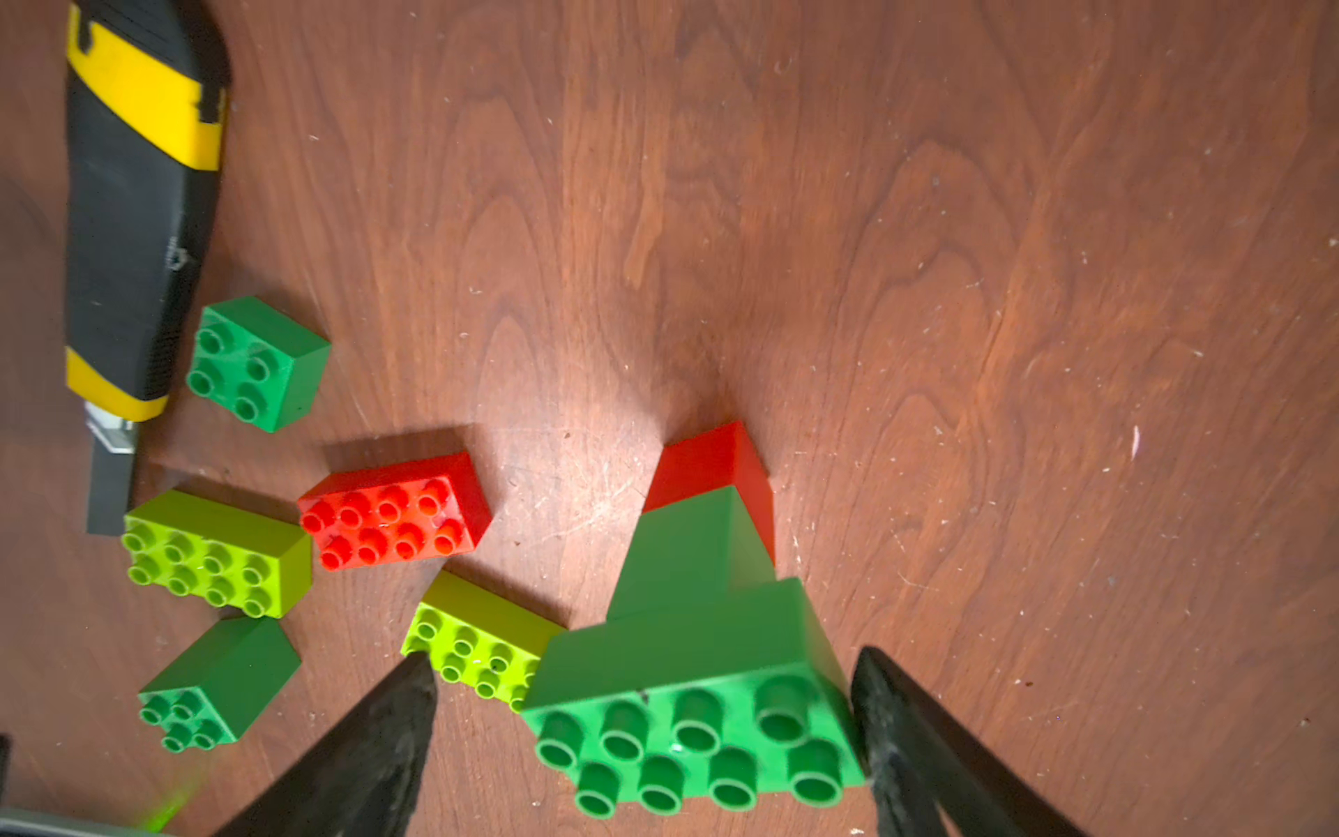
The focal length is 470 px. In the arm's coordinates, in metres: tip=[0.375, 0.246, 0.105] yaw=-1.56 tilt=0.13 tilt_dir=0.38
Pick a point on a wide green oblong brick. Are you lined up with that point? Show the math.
Wide green oblong brick: pixel (211, 692)
Going straight down, the gripper lands at: (649, 677)
Offset right in the picture ≈ -0.181 m
Offset up in the picture ≈ -0.087 m
Picture right, in the arm's axes = (cos(yaw), sin(yaw)) = (cos(-1.56), sin(-1.56)) = (0.011, -1.000)
Picture up, in the arm's axes = (-sin(yaw), cos(yaw)) = (1.000, 0.011)
Move = offset right × picture right + offset up × picture up = -0.181 × (0.011, -1.000) + (-0.087) × (1.000, 0.011) = (-0.089, 0.180) m
Target = tip + move = (0.375, 0.246) + (-0.089, 0.180) = (0.286, 0.426) m
Length of the move = √((-0.089)² + 0.180²) = 0.201 m
Lined up (within 0.02 m)? 0.201 ≥ 0.02, so no
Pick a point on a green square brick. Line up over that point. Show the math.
Green square brick: pixel (258, 364)
Going straight down, the gripper lands at: (649, 677)
Offset right in the picture ≈ -0.134 m
Offset up in the picture ≈ 0.040 m
Picture right, in the arm's axes = (cos(yaw), sin(yaw)) = (cos(-1.56), sin(-1.56)) = (0.011, -1.000)
Picture up, in the arm's axes = (-sin(yaw), cos(yaw)) = (1.000, 0.011)
Move = offset right × picture right + offset up × picture up = -0.134 × (0.011, -1.000) + 0.040 × (1.000, 0.011) = (0.039, 0.134) m
Target = tip + move = (0.375, 0.246) + (0.039, 0.134) = (0.414, 0.380) m
Length of the move = √(0.039² + 0.134²) = 0.140 m
Already lined up (within 0.02 m)? 0.140 ≥ 0.02, so no
